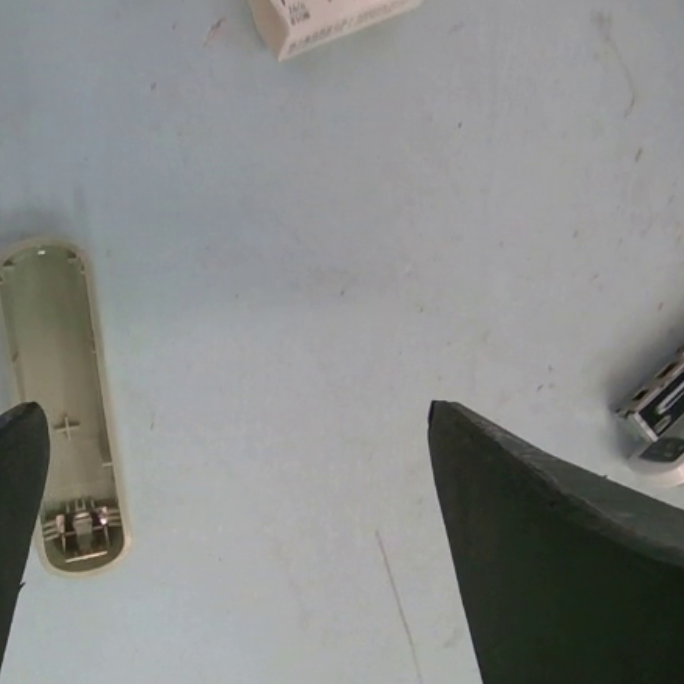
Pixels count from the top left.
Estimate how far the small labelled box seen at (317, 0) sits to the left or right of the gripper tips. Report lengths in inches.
right: 0.9 in
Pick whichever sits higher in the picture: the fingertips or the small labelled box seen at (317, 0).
the small labelled box seen at (317, 0)
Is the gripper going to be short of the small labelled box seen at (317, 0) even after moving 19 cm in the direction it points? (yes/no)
no
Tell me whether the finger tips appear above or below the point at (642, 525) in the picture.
above
